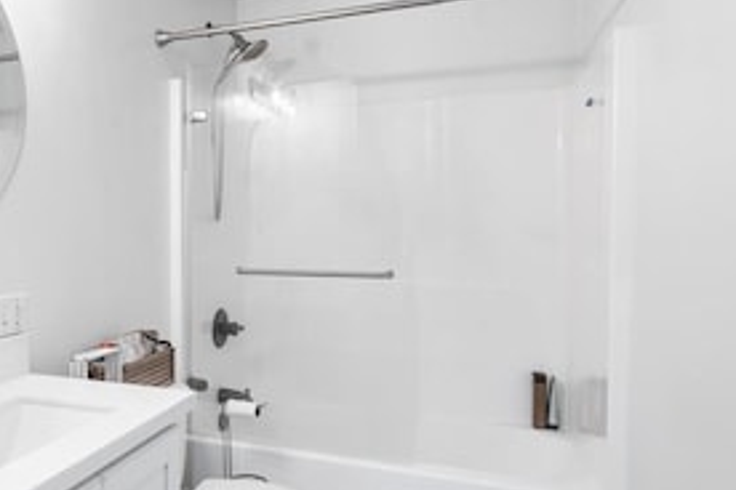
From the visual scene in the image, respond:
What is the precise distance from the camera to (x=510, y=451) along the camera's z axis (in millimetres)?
2688

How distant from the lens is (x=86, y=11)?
1.65 meters

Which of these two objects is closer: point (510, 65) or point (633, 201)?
point (633, 201)

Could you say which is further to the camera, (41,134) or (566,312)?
(566,312)

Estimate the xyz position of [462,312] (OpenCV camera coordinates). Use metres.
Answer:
(0.35, 0.29, 2.79)

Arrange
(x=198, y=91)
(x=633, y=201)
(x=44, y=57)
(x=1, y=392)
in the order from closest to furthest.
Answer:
(x=1, y=392)
(x=44, y=57)
(x=633, y=201)
(x=198, y=91)

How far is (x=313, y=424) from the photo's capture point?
270cm

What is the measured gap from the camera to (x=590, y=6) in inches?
98.5

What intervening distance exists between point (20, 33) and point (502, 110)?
1964 mm

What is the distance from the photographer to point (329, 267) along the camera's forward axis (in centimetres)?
278

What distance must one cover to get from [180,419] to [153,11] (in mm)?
1525

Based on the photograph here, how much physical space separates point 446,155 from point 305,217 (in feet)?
2.15

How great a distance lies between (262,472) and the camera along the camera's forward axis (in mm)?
2158

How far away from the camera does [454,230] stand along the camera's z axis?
110 inches

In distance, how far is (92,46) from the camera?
1.68m

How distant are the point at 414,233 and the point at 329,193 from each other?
411mm

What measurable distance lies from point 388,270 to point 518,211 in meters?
0.58

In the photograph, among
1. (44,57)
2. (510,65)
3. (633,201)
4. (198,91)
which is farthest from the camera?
(510,65)

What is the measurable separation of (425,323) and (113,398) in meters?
1.76

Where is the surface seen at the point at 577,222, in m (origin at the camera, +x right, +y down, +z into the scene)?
(0.73, -0.09, 2.60)

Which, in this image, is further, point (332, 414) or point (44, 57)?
point (332, 414)

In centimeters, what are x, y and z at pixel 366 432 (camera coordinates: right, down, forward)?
(-5, 82, 271)

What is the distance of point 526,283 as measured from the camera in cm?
276
